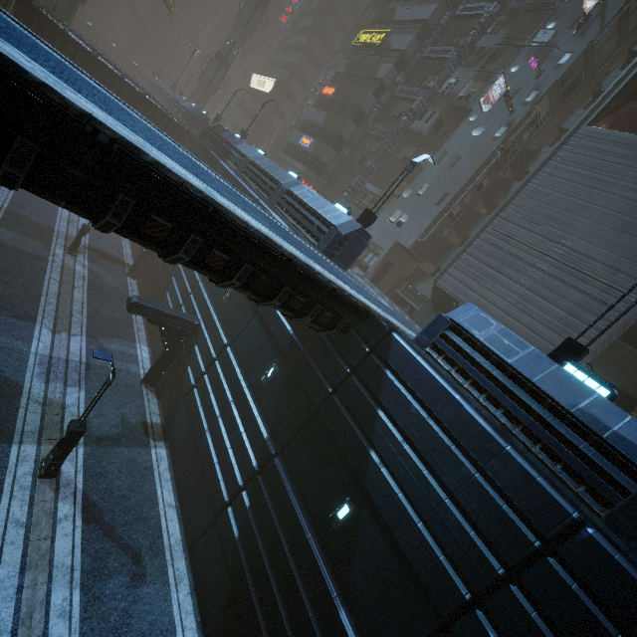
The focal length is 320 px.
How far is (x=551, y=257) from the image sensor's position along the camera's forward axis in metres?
17.9

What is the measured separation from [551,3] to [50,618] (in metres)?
44.8

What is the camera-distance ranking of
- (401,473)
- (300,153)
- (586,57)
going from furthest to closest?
1. (300,153)
2. (586,57)
3. (401,473)

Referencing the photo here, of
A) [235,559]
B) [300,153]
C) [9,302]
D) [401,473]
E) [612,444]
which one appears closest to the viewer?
[612,444]

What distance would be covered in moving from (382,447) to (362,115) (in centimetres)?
3343

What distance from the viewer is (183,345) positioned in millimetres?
17484

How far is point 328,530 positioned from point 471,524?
4058 millimetres

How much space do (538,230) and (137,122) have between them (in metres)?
20.6

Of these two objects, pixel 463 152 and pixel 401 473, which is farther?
pixel 463 152

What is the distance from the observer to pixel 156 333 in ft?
68.5

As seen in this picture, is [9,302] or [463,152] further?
[463,152]

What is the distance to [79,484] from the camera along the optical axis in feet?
39.2

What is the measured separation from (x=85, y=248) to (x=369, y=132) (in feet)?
88.1

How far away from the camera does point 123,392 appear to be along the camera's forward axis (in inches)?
655

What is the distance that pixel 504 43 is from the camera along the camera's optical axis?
26344mm

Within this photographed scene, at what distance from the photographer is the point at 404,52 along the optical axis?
2994cm

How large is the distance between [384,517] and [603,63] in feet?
114

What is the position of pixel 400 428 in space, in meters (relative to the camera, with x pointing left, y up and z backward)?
(-2.26, -3.03, -8.77)

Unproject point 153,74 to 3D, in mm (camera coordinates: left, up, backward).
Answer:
(39371, 58402, -76125)

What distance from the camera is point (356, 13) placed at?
4844 cm

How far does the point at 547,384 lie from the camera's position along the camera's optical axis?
24.8ft

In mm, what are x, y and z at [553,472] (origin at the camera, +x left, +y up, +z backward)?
(-5448, -3559, -7371)

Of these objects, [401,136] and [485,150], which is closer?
[485,150]
